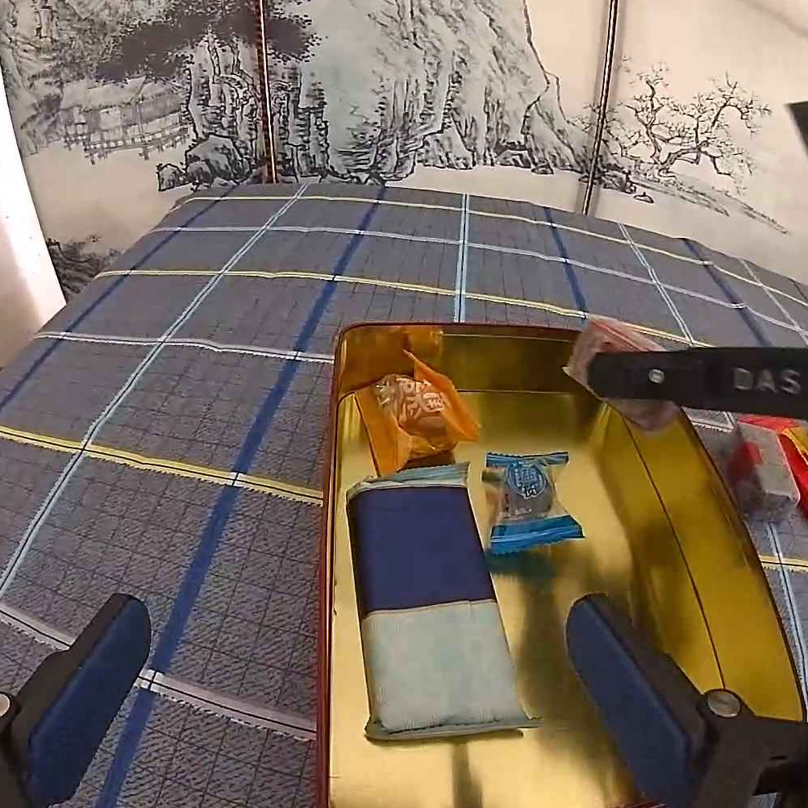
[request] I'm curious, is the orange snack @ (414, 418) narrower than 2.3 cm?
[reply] Nope
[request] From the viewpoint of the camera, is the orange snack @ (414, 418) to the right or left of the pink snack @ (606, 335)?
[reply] Left
